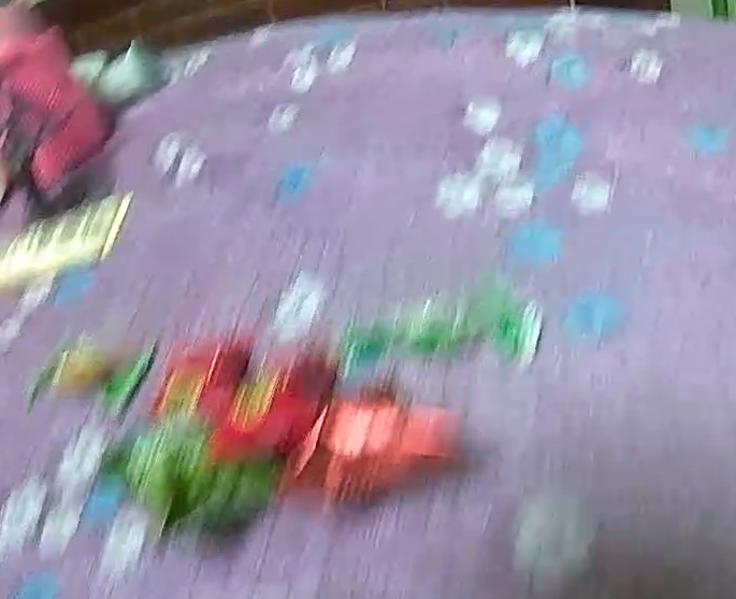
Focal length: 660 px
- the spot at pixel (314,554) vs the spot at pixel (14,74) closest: the spot at pixel (314,554)
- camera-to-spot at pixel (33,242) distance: 360 millimeters
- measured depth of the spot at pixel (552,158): 302 millimeters
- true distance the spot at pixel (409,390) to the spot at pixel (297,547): 66 millimeters
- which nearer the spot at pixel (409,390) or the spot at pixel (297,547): the spot at pixel (297,547)
